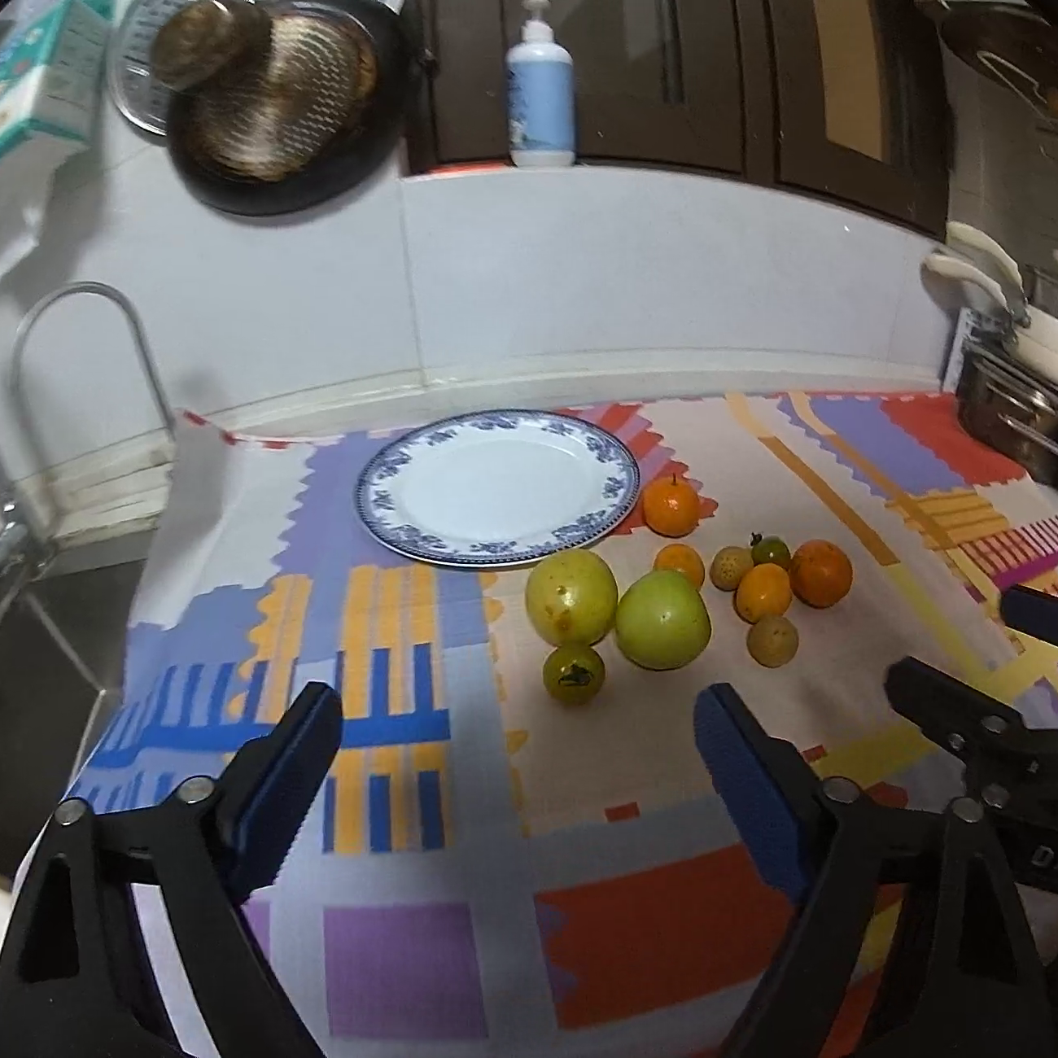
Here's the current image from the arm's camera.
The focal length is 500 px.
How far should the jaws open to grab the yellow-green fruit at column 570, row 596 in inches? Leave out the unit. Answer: 1.8
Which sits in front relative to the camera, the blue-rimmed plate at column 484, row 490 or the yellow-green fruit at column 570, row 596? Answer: yellow-green fruit
